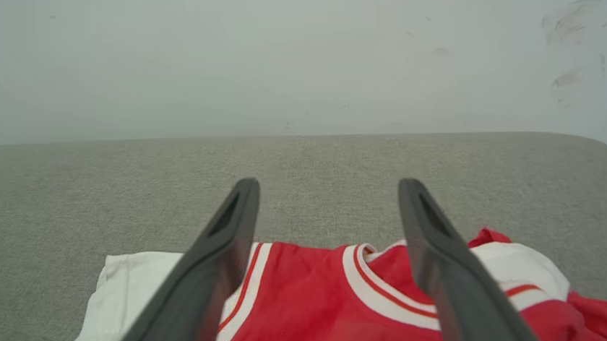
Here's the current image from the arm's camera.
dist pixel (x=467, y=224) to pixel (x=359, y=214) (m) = 0.095
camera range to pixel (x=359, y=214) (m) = 0.319
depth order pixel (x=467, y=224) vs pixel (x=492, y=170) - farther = pixel (x=492, y=170)
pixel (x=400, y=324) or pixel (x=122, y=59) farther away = pixel (x=122, y=59)
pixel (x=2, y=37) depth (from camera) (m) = 0.639
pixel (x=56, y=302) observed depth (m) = 0.270
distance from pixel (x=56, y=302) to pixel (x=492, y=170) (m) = 0.416
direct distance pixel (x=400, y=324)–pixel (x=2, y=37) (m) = 0.812
